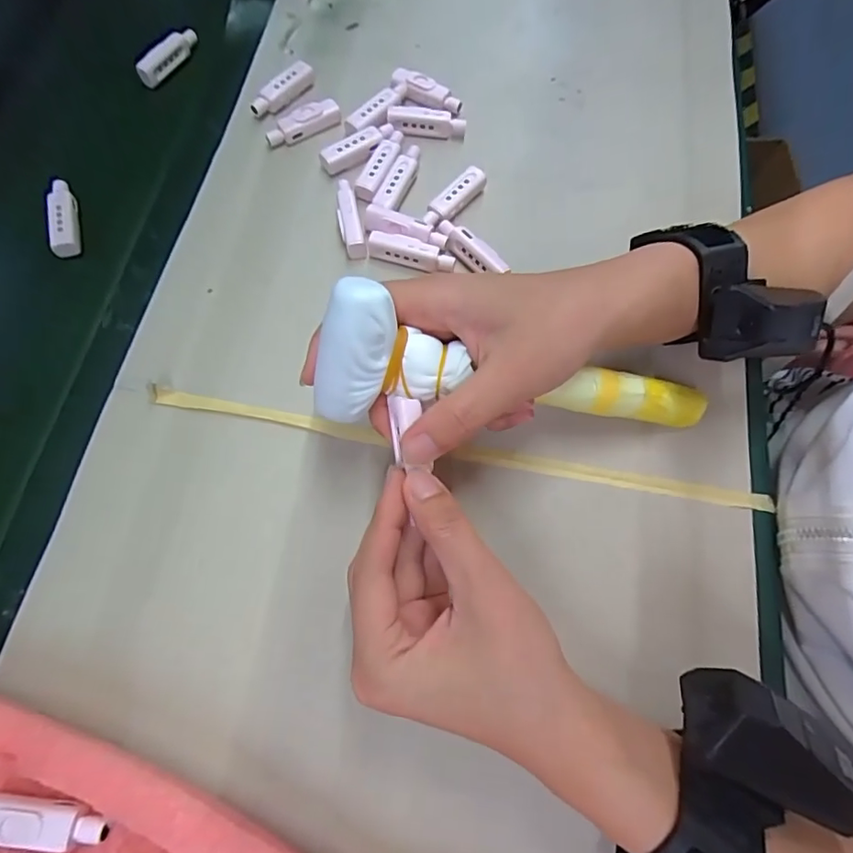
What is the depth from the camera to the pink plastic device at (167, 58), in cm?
41.3
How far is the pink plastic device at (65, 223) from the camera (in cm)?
35.5
